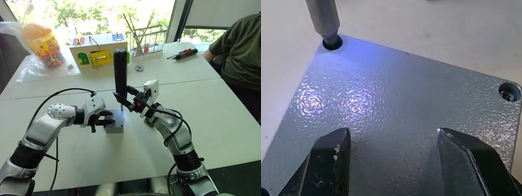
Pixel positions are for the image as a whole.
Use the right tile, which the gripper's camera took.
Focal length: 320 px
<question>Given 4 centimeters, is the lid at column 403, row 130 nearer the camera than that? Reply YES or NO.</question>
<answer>NO</answer>
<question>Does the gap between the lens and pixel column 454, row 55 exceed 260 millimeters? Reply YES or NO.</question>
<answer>NO</answer>
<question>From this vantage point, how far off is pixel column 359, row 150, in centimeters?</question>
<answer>10 centimeters from the camera.</answer>
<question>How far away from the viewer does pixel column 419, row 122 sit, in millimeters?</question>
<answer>Around 109 millimeters.</answer>
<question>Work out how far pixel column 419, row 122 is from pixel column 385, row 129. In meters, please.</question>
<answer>Best guess: 0.01 meters.</answer>
